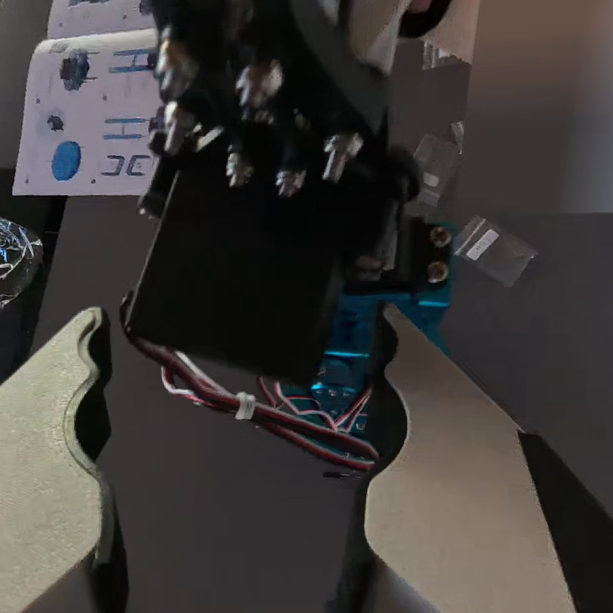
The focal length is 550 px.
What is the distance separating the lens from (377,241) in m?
0.113

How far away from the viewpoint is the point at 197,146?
0.111 metres

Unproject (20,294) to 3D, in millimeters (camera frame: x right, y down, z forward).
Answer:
(-317, -12, 575)

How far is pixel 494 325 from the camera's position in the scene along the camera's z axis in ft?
1.581

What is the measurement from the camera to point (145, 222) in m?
0.574

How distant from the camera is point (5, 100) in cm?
65.8

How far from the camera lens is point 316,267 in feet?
0.362

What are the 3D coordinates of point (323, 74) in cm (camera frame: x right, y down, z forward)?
(0.2, -3.1, 8.0)

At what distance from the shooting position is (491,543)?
7.3 cm

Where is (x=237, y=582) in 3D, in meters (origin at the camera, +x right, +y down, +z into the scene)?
(-0.061, 0.241, 0.452)

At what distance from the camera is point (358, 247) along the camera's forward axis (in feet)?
0.368

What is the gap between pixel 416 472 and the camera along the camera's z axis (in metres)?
0.084
